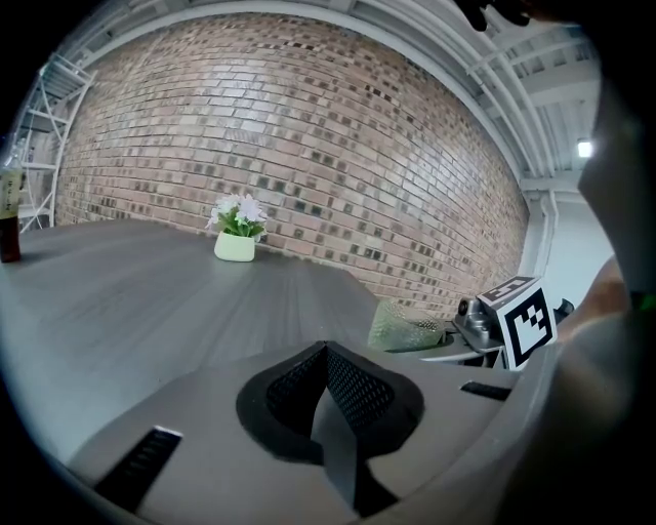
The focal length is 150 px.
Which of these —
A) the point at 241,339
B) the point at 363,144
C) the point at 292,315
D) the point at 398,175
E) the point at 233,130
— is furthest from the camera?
the point at 398,175

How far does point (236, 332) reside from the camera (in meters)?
0.18

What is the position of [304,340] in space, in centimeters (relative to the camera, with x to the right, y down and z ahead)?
(-3.4, 11.9, 21.3)

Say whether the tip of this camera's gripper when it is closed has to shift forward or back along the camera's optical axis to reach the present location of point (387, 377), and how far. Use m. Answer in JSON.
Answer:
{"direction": "back", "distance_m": 0.054}

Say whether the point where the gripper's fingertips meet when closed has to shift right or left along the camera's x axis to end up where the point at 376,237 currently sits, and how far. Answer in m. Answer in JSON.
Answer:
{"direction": "right", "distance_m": 0.248}

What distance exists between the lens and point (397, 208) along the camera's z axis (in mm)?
775

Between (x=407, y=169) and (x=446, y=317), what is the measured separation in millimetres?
1249

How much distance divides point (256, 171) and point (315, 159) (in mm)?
267

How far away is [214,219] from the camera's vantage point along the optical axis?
0.38m

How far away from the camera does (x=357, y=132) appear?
0.63 metres

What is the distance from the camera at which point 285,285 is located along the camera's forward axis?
0.39 meters

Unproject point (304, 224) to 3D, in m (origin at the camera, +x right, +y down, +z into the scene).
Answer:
(-0.106, -0.169, 0.694)

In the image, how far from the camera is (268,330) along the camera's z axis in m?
0.21

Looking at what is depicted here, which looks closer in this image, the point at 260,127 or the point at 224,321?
the point at 224,321

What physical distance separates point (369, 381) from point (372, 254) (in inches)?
30.90

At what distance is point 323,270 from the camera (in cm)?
65.3

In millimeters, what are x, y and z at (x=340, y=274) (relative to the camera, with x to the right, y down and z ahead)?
(56, 59, 678)

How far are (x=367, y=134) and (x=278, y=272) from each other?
0.78m

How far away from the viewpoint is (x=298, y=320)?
0.853 ft

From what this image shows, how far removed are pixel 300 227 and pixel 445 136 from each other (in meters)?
1.16

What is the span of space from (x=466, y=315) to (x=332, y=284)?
15.60 inches

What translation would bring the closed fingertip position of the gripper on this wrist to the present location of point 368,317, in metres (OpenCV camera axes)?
(0.088, 0.081, 0.238)

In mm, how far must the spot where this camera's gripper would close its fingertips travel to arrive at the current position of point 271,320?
167

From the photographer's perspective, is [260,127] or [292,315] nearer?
[292,315]

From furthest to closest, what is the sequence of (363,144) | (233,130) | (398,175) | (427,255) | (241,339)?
(427,255) > (398,175) > (363,144) > (233,130) > (241,339)

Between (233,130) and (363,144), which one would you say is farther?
(363,144)

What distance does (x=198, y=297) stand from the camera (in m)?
0.21
